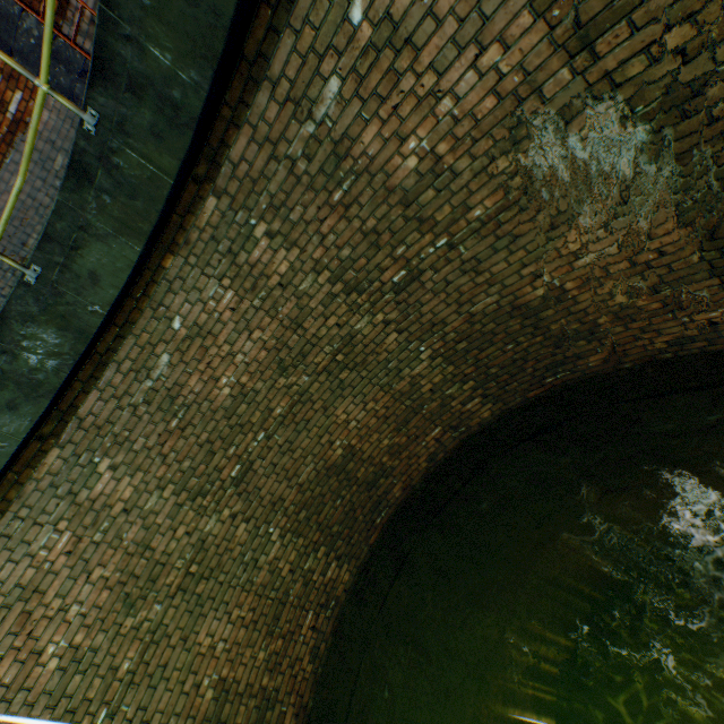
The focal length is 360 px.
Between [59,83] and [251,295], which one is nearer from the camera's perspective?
[251,295]

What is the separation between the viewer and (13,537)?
360 centimetres

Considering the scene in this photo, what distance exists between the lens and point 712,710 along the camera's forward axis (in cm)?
598

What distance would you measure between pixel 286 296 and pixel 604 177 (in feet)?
9.24

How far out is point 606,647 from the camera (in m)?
7.04

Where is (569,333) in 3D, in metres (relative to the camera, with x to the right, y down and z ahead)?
(2.09, -0.29, 3.64)

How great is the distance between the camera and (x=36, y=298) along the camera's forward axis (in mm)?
3217

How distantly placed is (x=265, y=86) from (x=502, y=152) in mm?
1739

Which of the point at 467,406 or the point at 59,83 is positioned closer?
the point at 467,406

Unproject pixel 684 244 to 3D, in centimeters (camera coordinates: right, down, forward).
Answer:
(228, -83, 256)

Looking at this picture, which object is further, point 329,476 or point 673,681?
point 673,681

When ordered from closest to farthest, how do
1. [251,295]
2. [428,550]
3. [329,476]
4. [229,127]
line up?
[229,127], [251,295], [329,476], [428,550]

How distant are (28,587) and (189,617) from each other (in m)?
1.62

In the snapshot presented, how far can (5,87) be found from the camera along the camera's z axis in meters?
5.17

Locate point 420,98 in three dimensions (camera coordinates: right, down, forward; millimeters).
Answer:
(385, -1737, 2391)

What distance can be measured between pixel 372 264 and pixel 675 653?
880 centimetres

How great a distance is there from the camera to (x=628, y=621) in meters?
7.00

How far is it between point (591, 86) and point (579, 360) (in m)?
2.64

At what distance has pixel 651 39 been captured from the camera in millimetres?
1737

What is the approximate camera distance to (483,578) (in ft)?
20.3

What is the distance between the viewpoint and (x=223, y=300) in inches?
149

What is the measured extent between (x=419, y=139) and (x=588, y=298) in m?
2.04

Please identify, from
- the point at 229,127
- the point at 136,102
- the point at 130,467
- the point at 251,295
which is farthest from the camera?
the point at 130,467
